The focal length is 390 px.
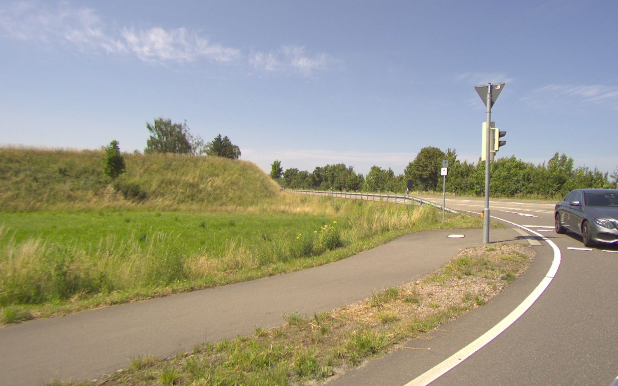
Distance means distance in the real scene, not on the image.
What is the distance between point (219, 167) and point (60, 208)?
22402 mm

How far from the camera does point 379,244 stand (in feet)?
38.8

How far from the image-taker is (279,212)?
4811 centimetres

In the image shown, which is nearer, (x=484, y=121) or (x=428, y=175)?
(x=484, y=121)

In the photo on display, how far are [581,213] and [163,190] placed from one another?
4239 centimetres

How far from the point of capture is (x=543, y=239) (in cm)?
1120

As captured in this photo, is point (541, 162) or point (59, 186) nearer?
point (59, 186)

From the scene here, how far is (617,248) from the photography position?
9.32m

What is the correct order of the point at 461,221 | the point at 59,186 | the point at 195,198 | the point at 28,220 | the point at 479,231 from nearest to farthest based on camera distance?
the point at 479,231 < the point at 461,221 < the point at 28,220 < the point at 59,186 < the point at 195,198

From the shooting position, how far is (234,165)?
198ft

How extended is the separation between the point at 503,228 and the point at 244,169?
49.6 metres

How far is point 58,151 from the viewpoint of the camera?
44.0 meters

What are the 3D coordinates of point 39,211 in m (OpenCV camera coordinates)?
(-24.29, 1.62, 35.55)

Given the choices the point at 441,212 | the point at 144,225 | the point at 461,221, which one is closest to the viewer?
the point at 461,221

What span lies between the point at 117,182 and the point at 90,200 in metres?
3.94

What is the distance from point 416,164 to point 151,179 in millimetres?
49344

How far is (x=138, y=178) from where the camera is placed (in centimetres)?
4536

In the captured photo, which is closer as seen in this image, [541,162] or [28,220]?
[28,220]

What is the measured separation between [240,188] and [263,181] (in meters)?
8.51

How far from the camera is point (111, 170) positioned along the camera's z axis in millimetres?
41066

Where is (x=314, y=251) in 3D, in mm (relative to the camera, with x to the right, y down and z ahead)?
(165, 1522, 10550)

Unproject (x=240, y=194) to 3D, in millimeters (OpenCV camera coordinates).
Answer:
(-9143, 218, 51876)

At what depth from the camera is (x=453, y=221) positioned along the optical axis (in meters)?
16.4
